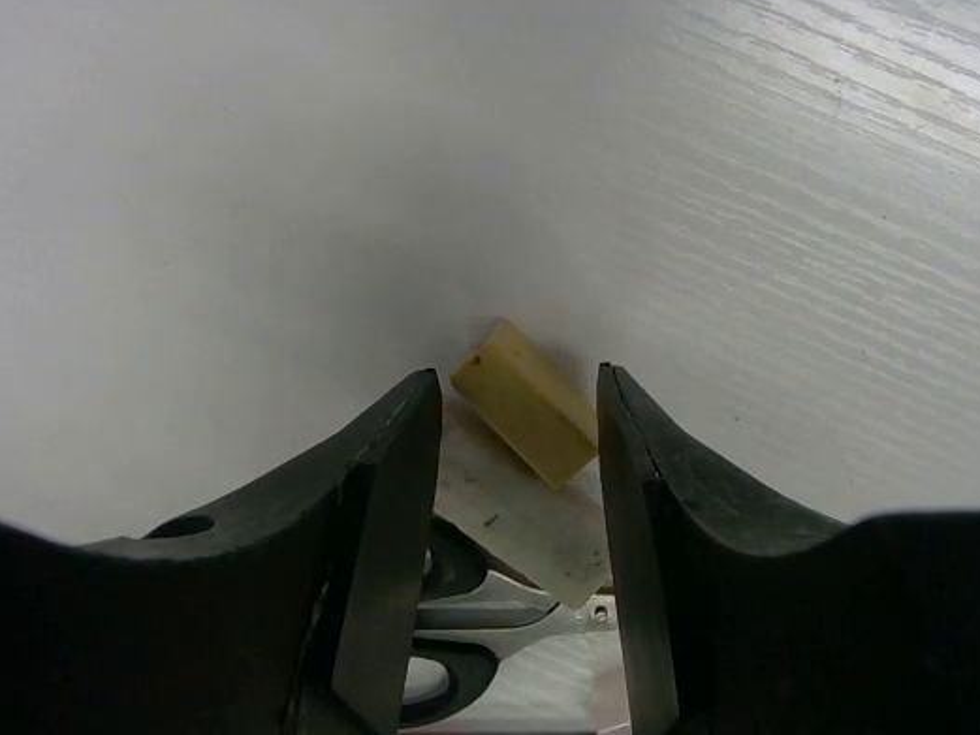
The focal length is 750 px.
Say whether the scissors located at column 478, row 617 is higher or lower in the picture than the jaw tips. Lower
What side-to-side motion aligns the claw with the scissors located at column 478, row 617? Left 1.0 centimetres
